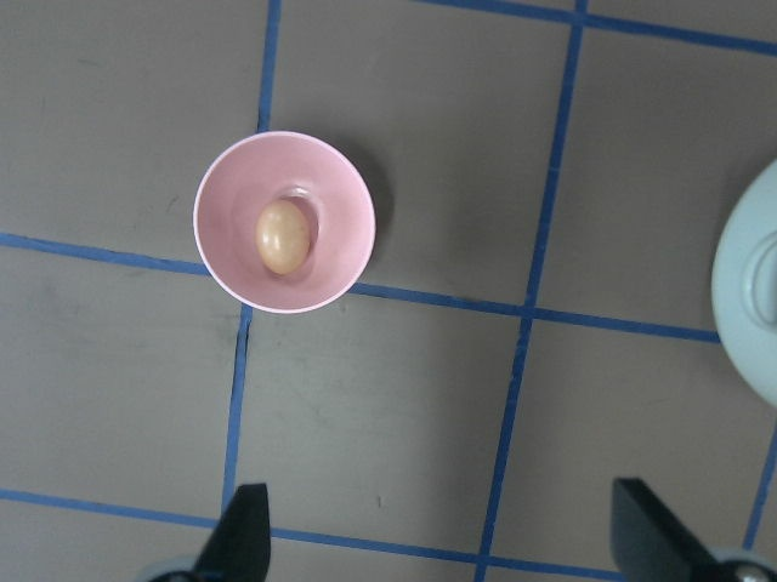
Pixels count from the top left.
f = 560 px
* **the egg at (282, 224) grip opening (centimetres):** 4
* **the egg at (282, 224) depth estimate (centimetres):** 45
